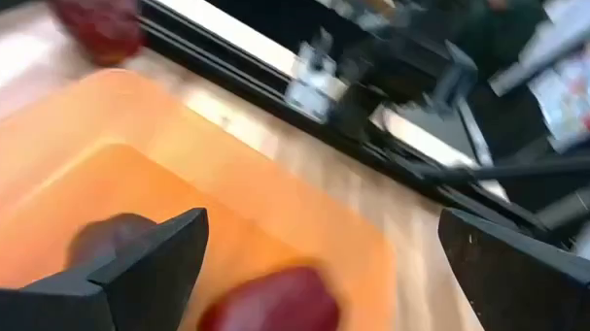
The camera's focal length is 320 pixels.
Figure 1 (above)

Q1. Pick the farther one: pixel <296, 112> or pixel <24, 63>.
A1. pixel <296, 112>

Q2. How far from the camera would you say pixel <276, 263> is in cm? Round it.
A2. 26

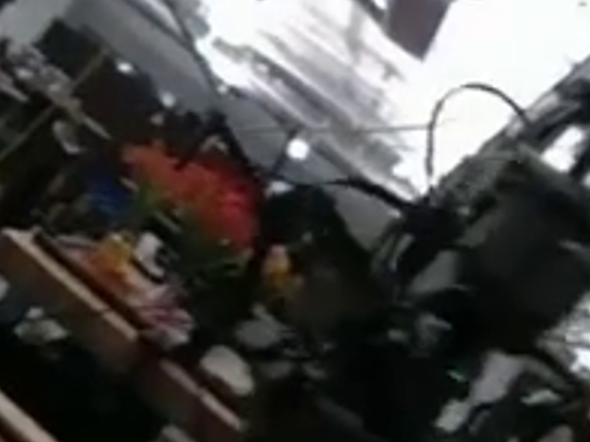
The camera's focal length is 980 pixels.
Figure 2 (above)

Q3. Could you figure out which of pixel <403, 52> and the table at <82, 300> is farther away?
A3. pixel <403, 52>

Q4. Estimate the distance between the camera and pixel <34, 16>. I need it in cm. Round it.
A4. 538

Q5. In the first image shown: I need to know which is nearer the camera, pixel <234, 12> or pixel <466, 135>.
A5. pixel <234, 12>

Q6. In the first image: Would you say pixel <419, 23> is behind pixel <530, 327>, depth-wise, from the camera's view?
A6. Yes.

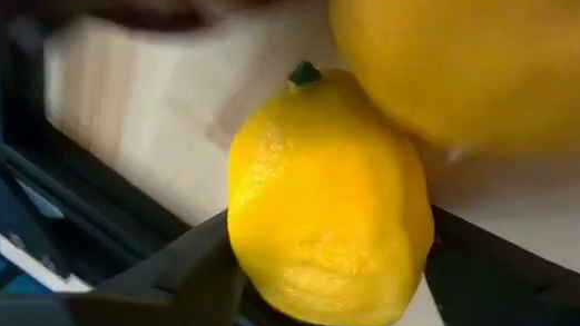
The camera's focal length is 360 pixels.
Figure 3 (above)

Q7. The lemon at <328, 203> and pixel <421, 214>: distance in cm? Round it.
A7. 2

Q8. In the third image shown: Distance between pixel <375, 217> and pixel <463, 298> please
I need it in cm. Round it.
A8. 3

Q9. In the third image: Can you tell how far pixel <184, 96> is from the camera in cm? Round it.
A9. 12

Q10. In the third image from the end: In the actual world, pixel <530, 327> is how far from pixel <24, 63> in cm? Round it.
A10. 37

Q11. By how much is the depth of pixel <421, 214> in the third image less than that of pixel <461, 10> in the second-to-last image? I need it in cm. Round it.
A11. 499

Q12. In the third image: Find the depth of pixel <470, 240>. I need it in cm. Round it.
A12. 8

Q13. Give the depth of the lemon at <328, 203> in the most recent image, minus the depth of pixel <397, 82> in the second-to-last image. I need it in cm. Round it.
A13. -525

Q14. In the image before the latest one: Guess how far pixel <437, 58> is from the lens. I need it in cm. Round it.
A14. 528

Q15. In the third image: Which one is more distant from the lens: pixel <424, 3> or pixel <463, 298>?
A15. pixel <463, 298>

